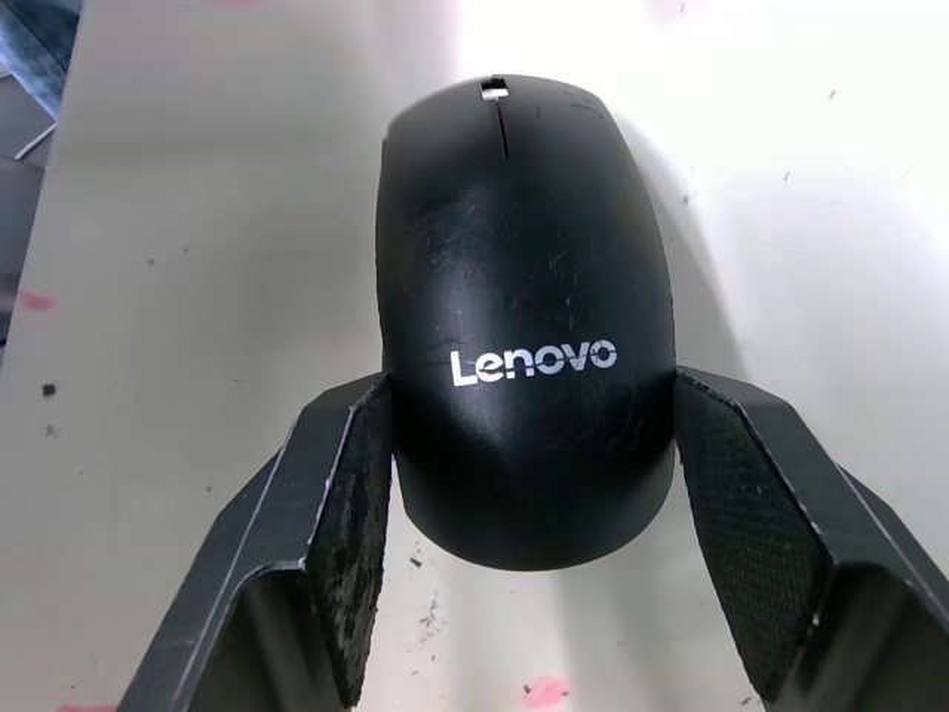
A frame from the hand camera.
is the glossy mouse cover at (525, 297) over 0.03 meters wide Yes.
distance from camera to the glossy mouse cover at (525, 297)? ~91 millimeters.
